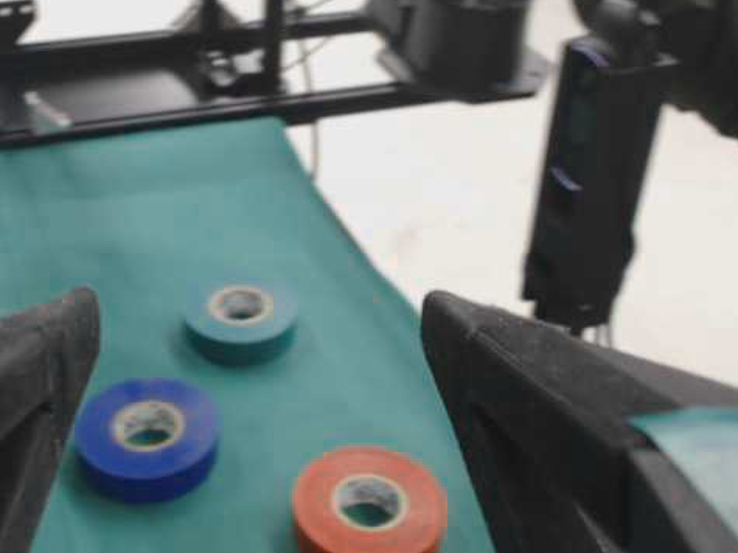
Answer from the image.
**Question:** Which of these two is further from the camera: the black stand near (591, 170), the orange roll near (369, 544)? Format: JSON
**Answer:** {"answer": "orange roll"}

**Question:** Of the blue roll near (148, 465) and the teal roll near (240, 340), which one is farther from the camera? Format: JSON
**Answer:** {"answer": "teal roll"}

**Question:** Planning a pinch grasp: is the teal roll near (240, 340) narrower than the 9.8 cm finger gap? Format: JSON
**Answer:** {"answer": true}

